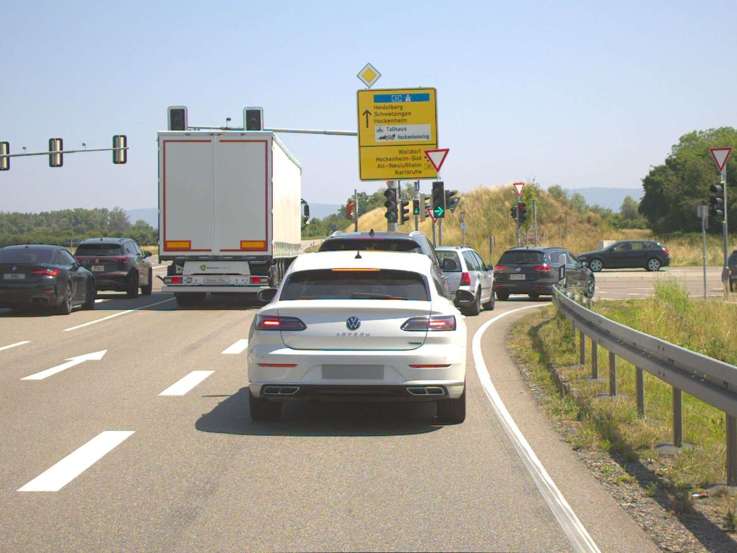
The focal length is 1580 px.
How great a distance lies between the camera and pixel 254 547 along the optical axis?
26.0ft

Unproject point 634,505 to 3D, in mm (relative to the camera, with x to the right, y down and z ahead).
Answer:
(1601, 1368, 9490)

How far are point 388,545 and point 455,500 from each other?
4.79 feet

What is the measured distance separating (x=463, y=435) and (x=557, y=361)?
7901 millimetres

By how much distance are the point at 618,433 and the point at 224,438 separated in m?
3.11

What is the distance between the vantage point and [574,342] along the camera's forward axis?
2396cm

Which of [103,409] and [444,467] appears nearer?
[444,467]

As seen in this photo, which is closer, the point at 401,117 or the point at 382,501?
the point at 382,501

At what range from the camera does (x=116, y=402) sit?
14.9 meters

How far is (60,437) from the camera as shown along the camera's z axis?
40.5ft

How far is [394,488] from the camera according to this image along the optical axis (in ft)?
32.1

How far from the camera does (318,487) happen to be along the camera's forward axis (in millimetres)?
9810

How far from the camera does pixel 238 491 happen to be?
9681 mm

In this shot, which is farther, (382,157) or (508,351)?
(382,157)

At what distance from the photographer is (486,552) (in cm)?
785

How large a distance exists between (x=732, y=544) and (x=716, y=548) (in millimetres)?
207

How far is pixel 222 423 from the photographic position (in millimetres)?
12955

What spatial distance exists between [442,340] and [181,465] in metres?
2.58

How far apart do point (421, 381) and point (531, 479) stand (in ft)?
7.39

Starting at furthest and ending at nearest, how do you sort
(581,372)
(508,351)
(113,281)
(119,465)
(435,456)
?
(113,281), (508,351), (581,372), (435,456), (119,465)

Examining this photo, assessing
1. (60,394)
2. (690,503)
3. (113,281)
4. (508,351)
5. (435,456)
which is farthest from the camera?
(113,281)

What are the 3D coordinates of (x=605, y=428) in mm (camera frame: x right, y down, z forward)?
(1889, 1203, 12570)

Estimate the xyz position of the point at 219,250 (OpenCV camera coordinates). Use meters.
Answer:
(-3.33, -0.57, 35.27)
